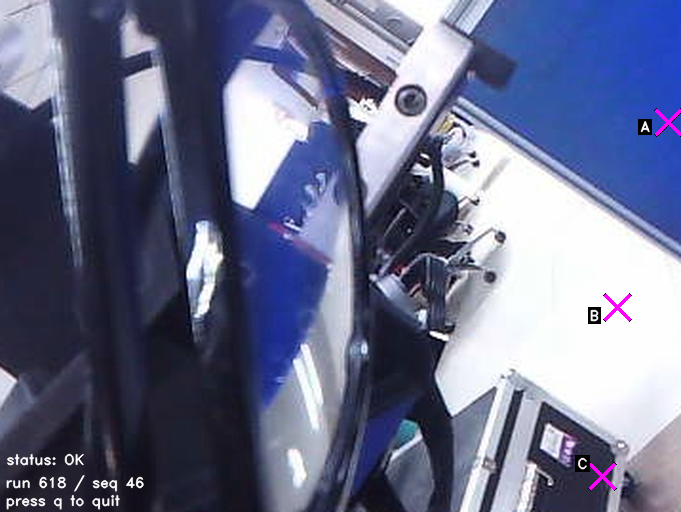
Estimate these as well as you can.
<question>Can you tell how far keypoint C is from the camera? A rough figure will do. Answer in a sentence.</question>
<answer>The distance from the camera to keypoint C is 238 cm.</answer>
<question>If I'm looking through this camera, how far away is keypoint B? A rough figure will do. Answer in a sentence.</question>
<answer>The estimated depth of keypoint B from the camera is 341 cm.</answer>
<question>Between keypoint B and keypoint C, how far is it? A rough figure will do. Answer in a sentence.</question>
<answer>The direct distance between keypoint C and keypoint B works out to 118 cm.</answer>
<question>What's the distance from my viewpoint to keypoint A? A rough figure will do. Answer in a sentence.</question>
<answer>Keypoint A has a depth from the camera of 48 cm.</answer>
